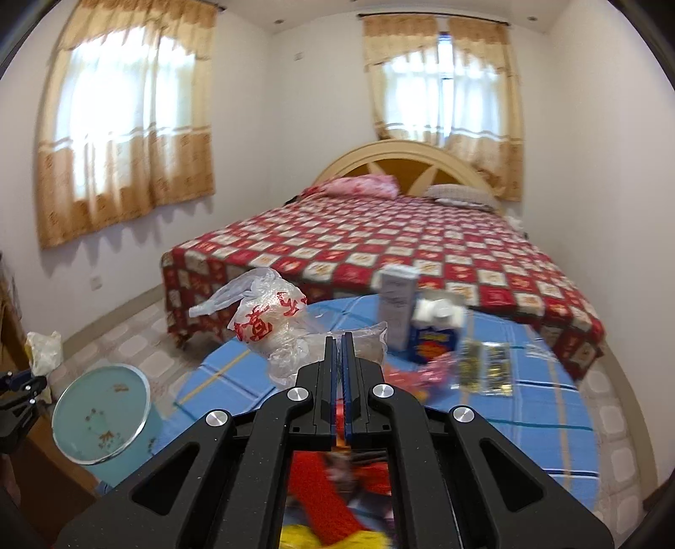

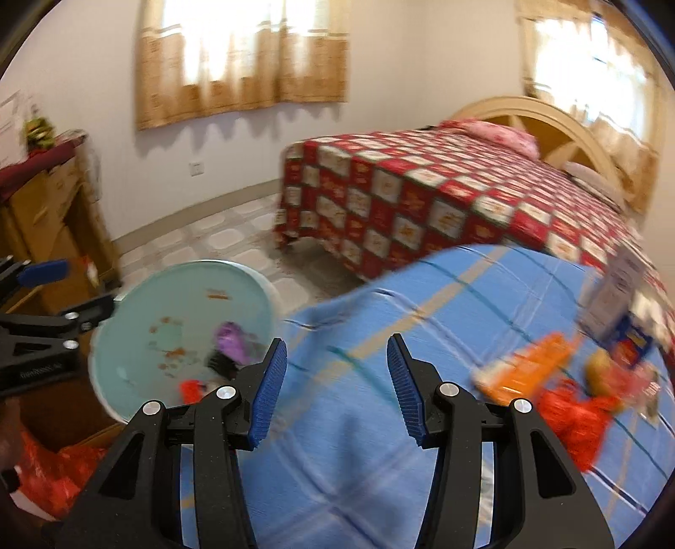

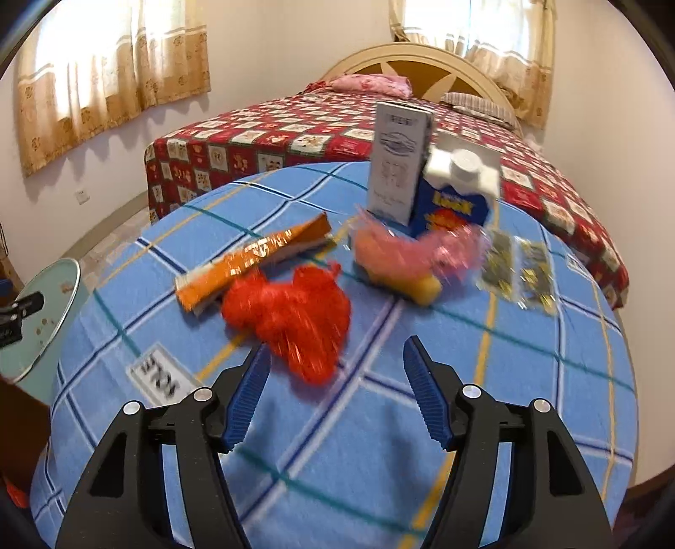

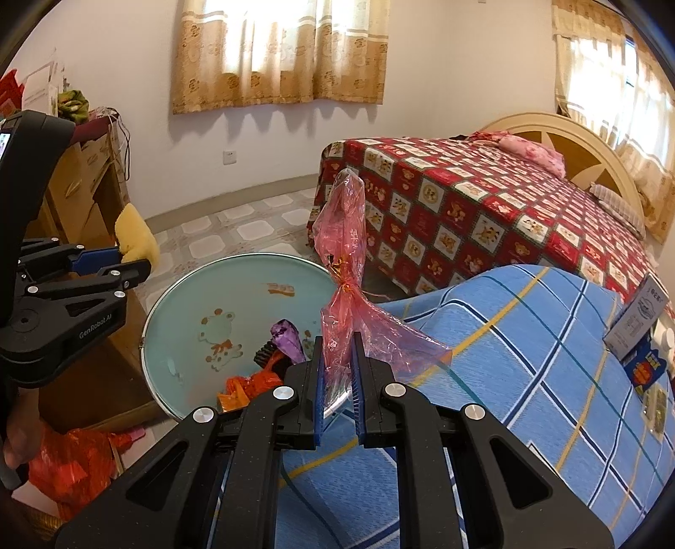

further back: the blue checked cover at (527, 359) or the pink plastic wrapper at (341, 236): The blue checked cover.
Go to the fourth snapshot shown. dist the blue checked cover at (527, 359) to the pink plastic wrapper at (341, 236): 0.22 metres.
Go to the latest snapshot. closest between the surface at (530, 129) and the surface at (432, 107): The surface at (530, 129).
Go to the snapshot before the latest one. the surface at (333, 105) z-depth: 1.03 metres.
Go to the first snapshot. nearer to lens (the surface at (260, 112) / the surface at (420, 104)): The surface at (420, 104).
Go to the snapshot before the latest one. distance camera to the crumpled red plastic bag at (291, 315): 0.14 metres.
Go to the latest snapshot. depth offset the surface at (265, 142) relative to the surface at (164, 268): 0.38 metres.
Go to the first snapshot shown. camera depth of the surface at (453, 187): 1.97 metres.
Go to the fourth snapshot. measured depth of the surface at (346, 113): 1.70 metres.
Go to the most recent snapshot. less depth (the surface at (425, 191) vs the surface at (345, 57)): The surface at (425, 191).
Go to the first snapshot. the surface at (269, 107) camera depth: 2.47 metres.
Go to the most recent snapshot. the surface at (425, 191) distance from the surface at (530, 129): 2.02 metres.
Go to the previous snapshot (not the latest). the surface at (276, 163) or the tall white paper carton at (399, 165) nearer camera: The tall white paper carton at (399, 165).
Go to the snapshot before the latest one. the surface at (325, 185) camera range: 0.32 metres.
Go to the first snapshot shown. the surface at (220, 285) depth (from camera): 0.88 metres.
